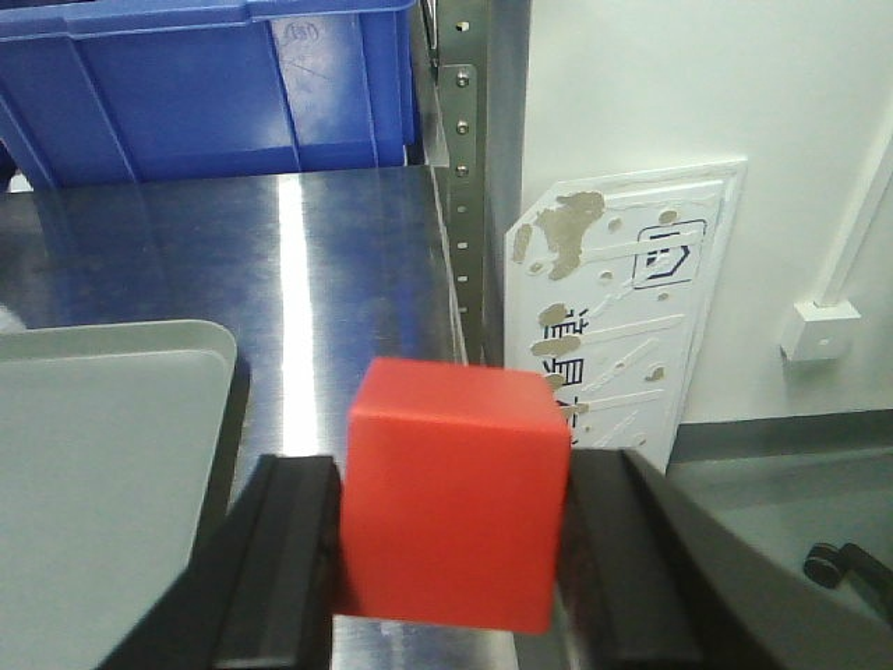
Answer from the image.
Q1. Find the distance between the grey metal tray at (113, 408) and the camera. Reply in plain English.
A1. The range from the camera to the grey metal tray at (113, 408) is 14.5 in.

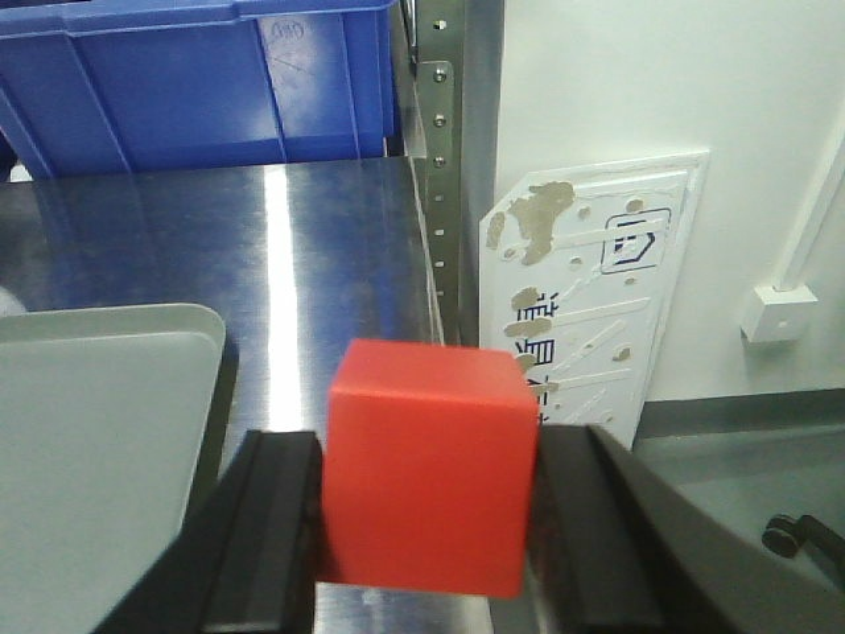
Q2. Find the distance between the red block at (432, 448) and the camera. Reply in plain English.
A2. The range from the camera to the red block at (432, 448) is 3.8 in.

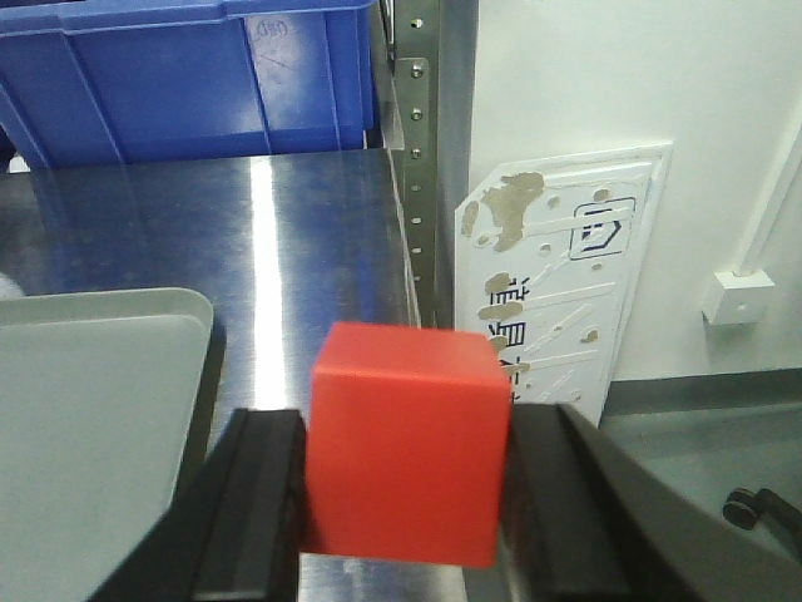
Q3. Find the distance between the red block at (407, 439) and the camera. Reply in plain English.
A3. The range from the camera to the red block at (407, 439) is 3.9 in.

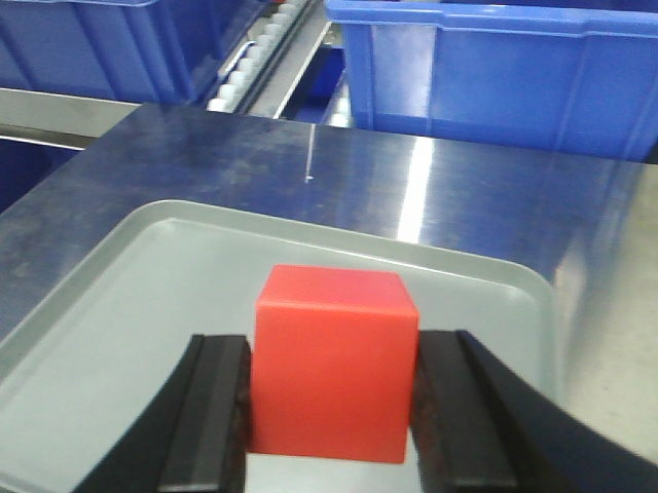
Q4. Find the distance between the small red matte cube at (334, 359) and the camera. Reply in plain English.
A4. The range from the camera to the small red matte cube at (334, 359) is 4.0 in.

